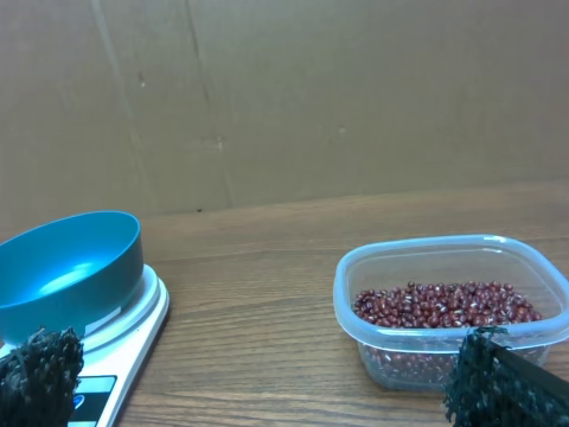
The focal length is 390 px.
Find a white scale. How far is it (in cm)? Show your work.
Position in the image: (121, 337)
Edges: (86, 335), (143, 364)
Span in pixels = √((143 − 86)² + (364 − 335)²) = 64 px
True span ≈ 5.8 cm
Distance from the camera = focal length × true span / span in pixels = 390 × 5.8 / 64 = 35.3 cm
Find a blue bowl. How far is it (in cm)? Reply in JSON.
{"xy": [23, 290], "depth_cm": 40.5}
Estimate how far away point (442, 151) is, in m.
0.568
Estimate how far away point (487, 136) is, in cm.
55.0
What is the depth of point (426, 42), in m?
0.506
